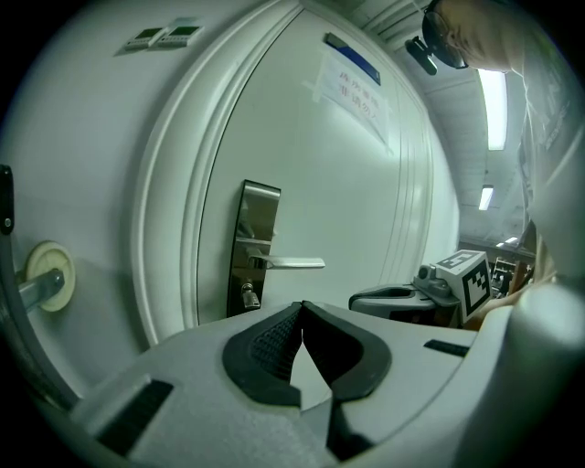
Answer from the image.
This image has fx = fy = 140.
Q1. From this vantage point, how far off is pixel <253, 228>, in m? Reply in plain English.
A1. Along the camera's viewing axis, pixel <253, 228> is 0.240 m out.

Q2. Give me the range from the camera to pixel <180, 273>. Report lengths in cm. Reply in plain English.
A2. Pixel <180, 273> appears at a camera distance of 19.5 cm.

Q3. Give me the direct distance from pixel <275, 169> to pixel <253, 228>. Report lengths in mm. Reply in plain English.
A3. The Euclidean distance from pixel <275, 169> to pixel <253, 228> measures 121 mm.

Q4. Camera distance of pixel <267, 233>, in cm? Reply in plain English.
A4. The range from the camera to pixel <267, 233> is 25.1 cm.

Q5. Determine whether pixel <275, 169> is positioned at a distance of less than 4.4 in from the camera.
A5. no

